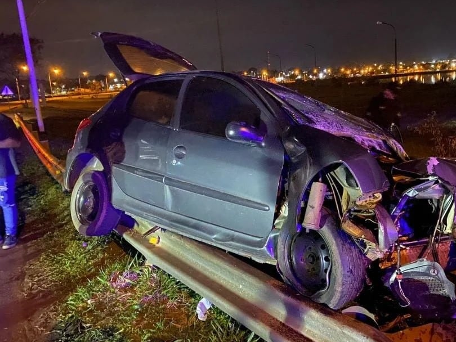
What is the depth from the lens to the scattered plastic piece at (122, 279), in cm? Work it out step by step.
Edge pixels: (110, 283), (138, 276)
Physical size across the view ≈ 27.2 cm
Size in the image = √((138 − 110)² + (283 − 276)²) = 29 px
Focal length ≈ 420 px
Distance = focal length × physical size ÷ size in the image = 420 × 27.2 ÷ 29 = 393.9 cm
